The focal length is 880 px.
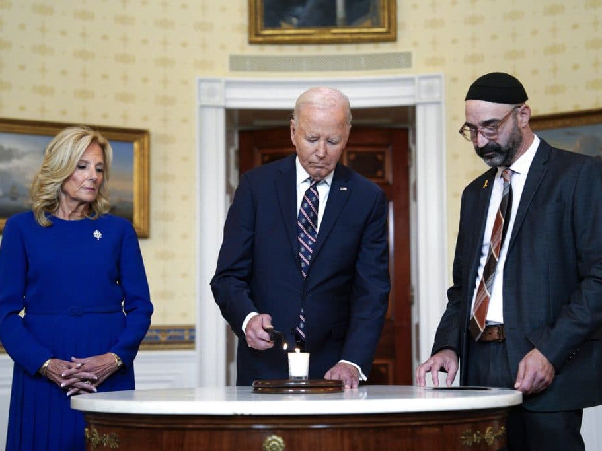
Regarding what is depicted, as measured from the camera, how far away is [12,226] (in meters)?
3.73

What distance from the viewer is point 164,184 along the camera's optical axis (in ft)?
22.0

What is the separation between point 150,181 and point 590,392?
4.35 meters

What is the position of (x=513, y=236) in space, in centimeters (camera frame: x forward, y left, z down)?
(313, -75, 4)

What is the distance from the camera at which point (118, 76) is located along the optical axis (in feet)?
21.8

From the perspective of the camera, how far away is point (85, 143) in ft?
12.7

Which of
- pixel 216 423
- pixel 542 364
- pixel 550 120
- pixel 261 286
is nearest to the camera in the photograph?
pixel 216 423

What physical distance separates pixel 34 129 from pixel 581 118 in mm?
3902

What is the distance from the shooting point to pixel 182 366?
6608 millimetres

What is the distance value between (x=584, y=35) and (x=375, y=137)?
1.90 meters

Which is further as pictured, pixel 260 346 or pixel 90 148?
pixel 90 148

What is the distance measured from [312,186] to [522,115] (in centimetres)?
87

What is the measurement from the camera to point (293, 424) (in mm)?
2373

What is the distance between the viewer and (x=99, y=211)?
12.8 feet

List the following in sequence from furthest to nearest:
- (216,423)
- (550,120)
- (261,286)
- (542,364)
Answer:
(550,120) → (261,286) → (542,364) → (216,423)

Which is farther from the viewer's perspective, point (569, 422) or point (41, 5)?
point (41, 5)

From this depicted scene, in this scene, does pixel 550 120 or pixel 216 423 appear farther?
pixel 550 120

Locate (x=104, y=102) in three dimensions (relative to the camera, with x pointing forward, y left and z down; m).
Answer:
(6.59, 1.46, -0.91)

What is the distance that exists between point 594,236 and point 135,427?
5.38 ft

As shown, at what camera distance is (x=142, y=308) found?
150 inches

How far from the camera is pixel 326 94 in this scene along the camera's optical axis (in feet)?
11.1

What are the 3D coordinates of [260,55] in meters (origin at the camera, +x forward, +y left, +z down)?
(6.92, 0.32, -1.33)

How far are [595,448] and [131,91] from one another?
13.9 ft
